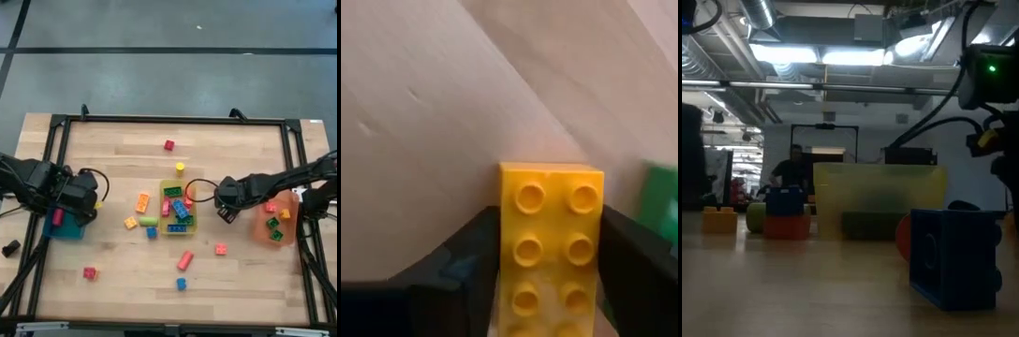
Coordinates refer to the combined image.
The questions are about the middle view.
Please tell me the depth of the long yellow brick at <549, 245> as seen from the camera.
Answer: about 0.092 metres
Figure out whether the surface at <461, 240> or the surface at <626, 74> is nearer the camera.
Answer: the surface at <461, 240>
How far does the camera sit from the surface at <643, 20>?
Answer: about 0.108 metres
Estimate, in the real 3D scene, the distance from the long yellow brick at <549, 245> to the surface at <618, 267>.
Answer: about 0.021 metres
